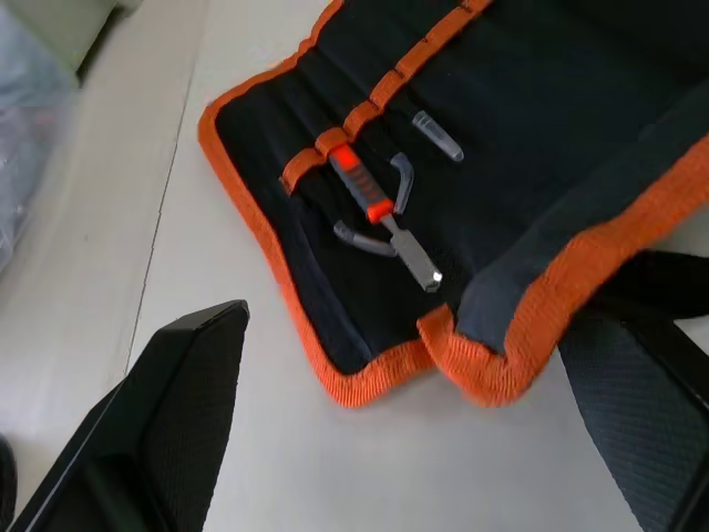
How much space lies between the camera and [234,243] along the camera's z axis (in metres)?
0.18

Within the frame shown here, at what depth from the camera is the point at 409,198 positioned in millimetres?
152

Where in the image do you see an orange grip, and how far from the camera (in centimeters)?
(378,206), 15.3 centimeters

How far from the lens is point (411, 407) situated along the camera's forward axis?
4.81 inches

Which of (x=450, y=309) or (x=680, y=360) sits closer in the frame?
(x=680, y=360)

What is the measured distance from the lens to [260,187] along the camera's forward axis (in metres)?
0.17

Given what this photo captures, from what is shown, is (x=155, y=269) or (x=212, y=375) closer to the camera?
(x=212, y=375)

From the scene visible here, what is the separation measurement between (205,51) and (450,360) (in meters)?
0.24

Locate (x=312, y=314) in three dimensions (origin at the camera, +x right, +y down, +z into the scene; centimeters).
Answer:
(-1.3, 1.6, 14.7)

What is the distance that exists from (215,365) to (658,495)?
7.5cm

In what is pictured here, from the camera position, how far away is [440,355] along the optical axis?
117 millimetres

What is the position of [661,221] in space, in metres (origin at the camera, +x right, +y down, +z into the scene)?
(0.063, -0.009, 0.088)

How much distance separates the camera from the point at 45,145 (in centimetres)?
28.2

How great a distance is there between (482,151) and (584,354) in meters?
0.09

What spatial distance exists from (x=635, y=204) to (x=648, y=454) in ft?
0.16

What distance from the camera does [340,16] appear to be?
204 mm

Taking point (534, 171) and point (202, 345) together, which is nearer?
point (202, 345)

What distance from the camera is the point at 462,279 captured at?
13.1cm
